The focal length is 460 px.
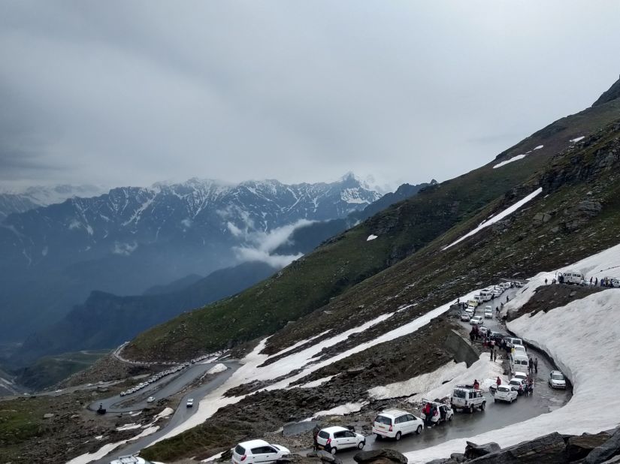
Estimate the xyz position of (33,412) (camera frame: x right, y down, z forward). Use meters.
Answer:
(-45.72, 29.88, 75.38)

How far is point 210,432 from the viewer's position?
35.6 m

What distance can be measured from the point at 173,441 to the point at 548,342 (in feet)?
100

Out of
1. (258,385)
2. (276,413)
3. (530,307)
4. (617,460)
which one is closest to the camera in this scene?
(617,460)

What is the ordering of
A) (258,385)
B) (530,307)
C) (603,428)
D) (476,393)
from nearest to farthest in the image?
(603,428), (476,393), (530,307), (258,385)

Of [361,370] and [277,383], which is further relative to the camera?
[277,383]

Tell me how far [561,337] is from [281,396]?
24124 millimetres

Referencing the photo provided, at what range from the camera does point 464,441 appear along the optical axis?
2173 centimetres

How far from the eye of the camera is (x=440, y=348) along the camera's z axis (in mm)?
39344

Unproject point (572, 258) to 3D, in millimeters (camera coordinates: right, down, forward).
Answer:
(33022, 3359, 57406)

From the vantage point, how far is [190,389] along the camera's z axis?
74.9 meters

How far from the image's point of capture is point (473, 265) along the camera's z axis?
73.6 meters

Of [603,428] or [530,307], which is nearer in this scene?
[603,428]

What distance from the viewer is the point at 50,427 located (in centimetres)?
6594

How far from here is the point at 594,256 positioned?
5403 centimetres

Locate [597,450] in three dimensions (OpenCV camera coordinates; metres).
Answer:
(7.93, 6.04, 12.56)

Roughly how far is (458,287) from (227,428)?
40353 mm

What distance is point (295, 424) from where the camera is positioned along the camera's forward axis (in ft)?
98.0

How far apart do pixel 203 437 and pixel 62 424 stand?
45104mm

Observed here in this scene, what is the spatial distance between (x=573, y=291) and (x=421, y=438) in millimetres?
23954

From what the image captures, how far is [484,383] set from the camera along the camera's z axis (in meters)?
30.8

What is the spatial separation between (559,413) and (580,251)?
42.6 metres

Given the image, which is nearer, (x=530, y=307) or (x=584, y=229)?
(x=530, y=307)
